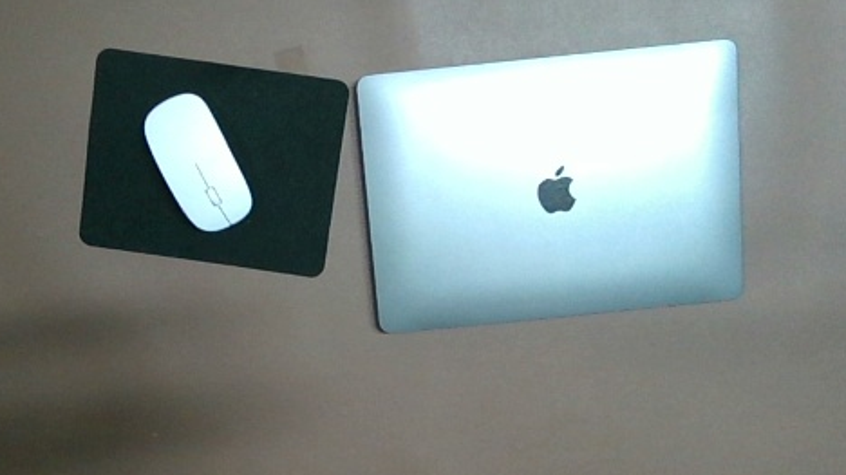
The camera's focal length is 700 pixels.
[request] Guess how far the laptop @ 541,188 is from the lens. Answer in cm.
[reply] 56.6 cm
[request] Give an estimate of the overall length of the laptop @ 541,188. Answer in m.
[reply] 0.301 m
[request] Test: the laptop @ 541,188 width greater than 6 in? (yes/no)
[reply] yes
